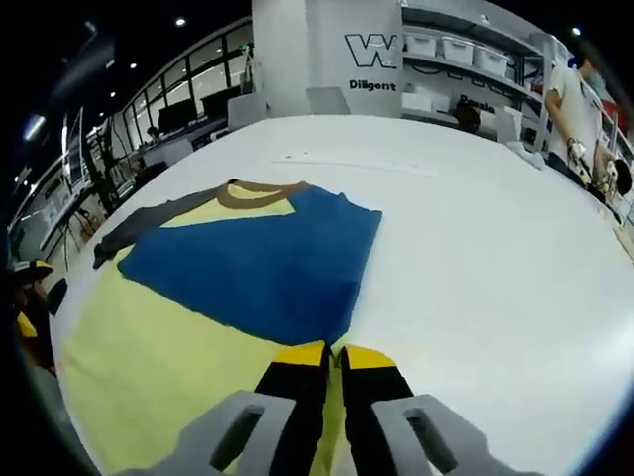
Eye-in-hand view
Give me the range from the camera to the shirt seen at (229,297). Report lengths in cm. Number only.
14
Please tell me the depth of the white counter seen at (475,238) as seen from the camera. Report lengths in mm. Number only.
184
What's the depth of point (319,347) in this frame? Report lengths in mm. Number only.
96
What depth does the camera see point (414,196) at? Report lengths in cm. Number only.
25
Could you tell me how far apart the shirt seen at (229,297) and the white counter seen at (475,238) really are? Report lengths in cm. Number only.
24
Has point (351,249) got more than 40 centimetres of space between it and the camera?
no
